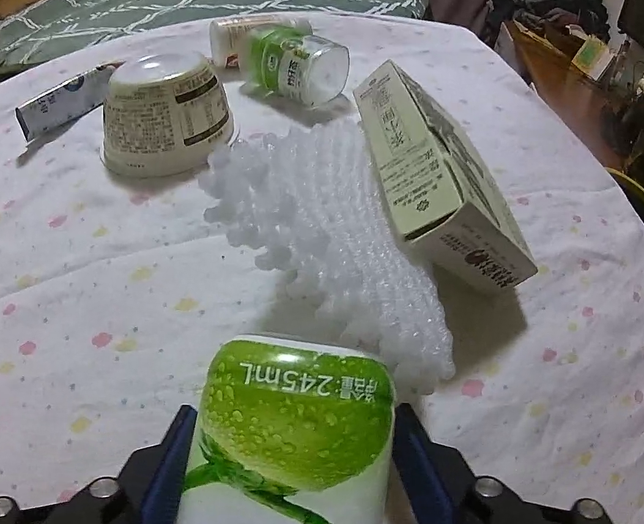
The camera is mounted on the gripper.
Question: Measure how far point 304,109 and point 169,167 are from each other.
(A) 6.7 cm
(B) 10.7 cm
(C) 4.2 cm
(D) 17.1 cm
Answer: (B) 10.7 cm

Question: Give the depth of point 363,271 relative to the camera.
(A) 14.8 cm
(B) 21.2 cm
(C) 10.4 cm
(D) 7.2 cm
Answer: (C) 10.4 cm

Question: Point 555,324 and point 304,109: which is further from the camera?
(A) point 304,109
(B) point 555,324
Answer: (A) point 304,109

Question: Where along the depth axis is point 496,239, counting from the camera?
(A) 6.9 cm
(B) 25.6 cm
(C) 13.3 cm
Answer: (C) 13.3 cm

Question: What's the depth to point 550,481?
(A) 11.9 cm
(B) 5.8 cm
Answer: (A) 11.9 cm

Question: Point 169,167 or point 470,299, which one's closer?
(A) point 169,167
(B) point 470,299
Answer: (B) point 470,299

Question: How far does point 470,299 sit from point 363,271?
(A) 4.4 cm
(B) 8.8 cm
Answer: (B) 8.8 cm

